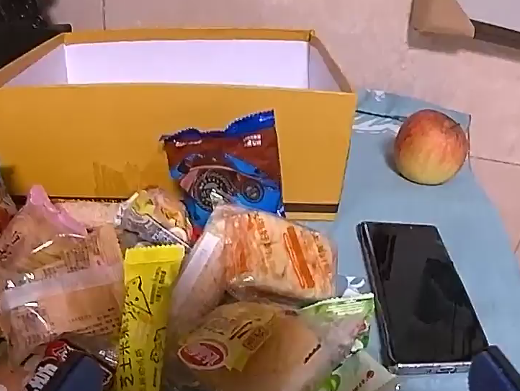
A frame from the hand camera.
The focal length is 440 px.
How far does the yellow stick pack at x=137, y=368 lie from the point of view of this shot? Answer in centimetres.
20 centimetres.

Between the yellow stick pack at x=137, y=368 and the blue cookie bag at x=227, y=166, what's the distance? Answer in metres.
0.15 metres.

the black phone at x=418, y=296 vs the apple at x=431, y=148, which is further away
The apple.

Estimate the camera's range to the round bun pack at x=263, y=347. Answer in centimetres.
19 centimetres.

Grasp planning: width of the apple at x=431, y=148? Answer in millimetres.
77 millimetres.

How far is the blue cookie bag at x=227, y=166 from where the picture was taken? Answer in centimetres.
29 centimetres.

